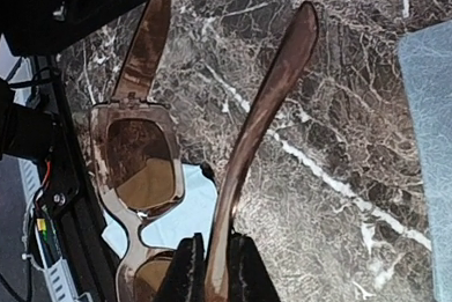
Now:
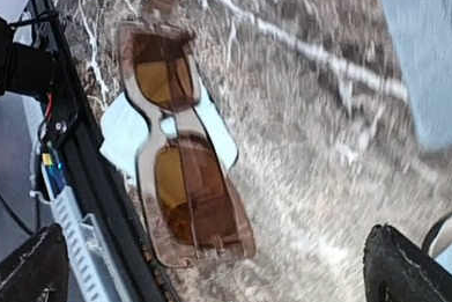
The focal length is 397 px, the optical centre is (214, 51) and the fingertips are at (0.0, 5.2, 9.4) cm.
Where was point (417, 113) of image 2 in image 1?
[440, 279]
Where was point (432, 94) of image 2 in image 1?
out of view
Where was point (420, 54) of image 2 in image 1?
out of view
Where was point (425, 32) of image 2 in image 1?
out of view
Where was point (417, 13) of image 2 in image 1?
out of view
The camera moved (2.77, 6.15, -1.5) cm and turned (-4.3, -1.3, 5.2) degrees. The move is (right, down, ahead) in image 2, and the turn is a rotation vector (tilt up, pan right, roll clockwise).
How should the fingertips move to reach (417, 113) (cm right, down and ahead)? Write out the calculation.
In image 1: (440, 279)
Lens distortion: too large to triangulate
Depth by eye ~ 17.3 cm
Right of the camera ~ 9.8 cm
Down from the camera ~ 3.0 cm
From the fingertips = (right, down, depth) - fingertips = (9.8, 3.0, 17.3) - (0.0, 5.2, 9.4) = (9.8, -2.2, 7.9) cm
Is that point where the fingertips would close? no
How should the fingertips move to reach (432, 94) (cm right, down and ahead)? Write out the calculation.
In image 1: out of view, so can't triangulate
Depth by eye ~ 17.0 cm
Right of the camera ~ 10.5 cm
Down from the camera ~ 2.0 cm
From the fingertips = (right, down, depth) - fingertips = (10.5, 2.0, 17.0) - (0.0, 5.2, 9.4) = (10.5, -3.2, 7.6) cm
Is that point where the fingertips would close? no
